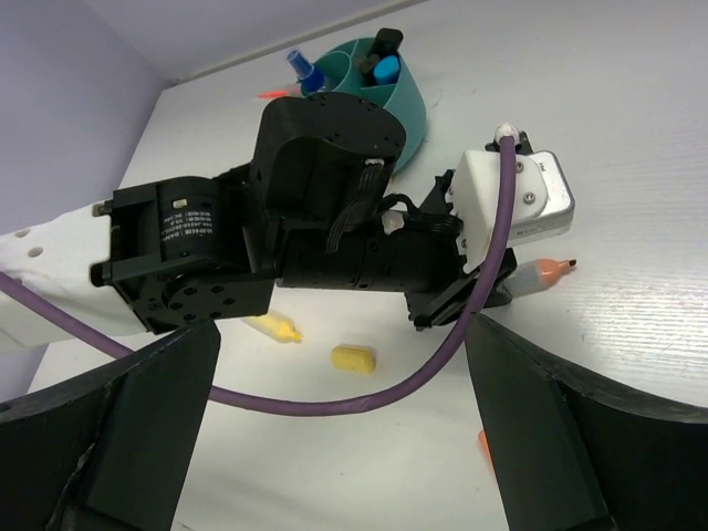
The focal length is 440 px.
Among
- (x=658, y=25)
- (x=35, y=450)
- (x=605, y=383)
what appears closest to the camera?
(x=35, y=450)

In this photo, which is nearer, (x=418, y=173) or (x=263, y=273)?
(x=263, y=273)

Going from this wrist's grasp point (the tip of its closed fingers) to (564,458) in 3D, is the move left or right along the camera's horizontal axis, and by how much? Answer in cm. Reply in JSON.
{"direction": "right", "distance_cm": 4.3}

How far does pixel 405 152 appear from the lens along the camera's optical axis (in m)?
0.461

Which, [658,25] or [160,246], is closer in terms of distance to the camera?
[160,246]

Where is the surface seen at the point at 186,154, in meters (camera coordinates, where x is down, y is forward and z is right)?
(-0.198, 0.754, -0.294)

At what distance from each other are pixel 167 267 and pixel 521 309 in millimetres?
284

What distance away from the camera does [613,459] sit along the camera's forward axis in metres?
0.063

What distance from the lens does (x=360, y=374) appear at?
16.60 inches

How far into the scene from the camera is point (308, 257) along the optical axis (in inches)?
9.75

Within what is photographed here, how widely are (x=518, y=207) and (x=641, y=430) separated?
182 millimetres

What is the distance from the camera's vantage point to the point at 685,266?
12.68 inches

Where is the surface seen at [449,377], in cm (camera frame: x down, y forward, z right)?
(9.5, 37.8, 8.1)

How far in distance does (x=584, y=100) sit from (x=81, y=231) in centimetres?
43.5

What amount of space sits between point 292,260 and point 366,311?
0.213 m

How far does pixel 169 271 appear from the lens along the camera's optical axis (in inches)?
8.31

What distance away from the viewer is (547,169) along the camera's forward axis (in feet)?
0.746

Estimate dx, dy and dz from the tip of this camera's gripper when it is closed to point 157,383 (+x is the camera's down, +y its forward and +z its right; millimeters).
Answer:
(8, -46, -42)

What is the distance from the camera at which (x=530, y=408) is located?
0.094 metres

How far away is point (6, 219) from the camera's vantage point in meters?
0.707

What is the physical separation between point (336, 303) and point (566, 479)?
1.296 feet

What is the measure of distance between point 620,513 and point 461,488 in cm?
30.7

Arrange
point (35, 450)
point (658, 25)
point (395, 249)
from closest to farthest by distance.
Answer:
point (35, 450) → point (395, 249) → point (658, 25)

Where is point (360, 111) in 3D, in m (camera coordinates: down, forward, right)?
(-0.081, 0.224, 0.002)

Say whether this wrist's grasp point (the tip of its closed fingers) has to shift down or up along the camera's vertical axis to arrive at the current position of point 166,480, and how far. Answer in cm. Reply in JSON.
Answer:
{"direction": "down", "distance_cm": 3.3}

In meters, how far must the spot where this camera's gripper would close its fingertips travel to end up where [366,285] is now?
0.132

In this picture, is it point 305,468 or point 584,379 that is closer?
point 584,379
